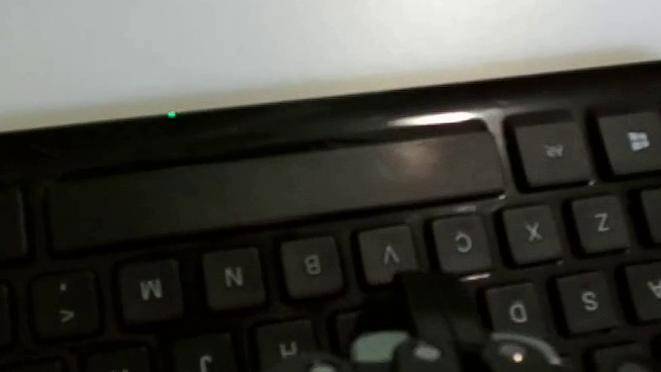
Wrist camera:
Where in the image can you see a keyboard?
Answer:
(277, 189)
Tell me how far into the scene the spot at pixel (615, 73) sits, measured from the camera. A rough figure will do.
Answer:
0.21 m
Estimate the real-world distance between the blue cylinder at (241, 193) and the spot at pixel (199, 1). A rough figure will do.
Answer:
No blue cylinder in this image
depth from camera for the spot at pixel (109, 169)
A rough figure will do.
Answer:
0.18 m
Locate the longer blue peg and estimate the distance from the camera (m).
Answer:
Not found
